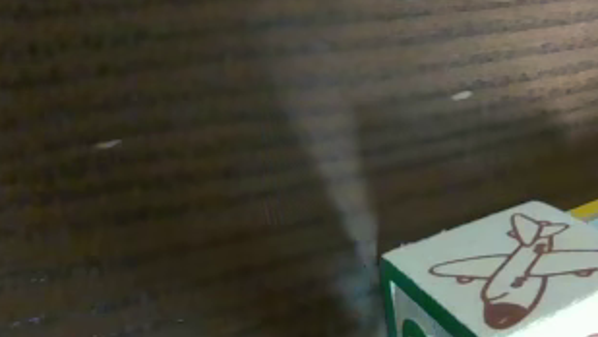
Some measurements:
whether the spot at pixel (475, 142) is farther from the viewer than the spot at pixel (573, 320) Yes.
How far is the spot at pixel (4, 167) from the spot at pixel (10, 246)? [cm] 1.0 centimetres.
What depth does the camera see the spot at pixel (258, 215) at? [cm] 8.9 centimetres.
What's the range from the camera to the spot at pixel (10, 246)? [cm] 8.0 centimetres.
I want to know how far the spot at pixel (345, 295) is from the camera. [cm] 9.7 centimetres.
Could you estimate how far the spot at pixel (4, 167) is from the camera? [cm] 7.8 centimetres.
